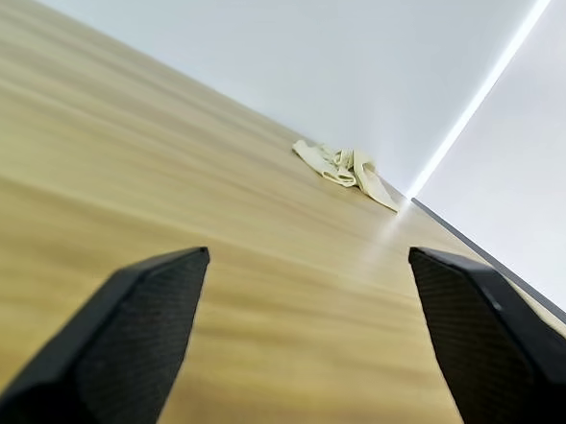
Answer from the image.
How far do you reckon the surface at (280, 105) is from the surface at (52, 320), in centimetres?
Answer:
Roughly 66.3 centimetres in a straight line.
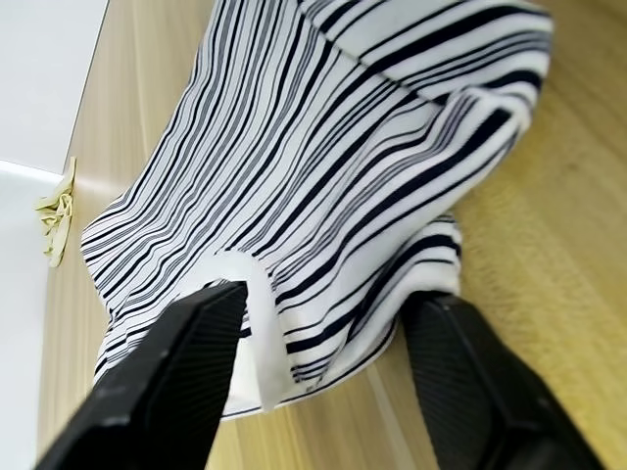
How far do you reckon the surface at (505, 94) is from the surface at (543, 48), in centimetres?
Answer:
Roughly 1.4 centimetres in a straight line.
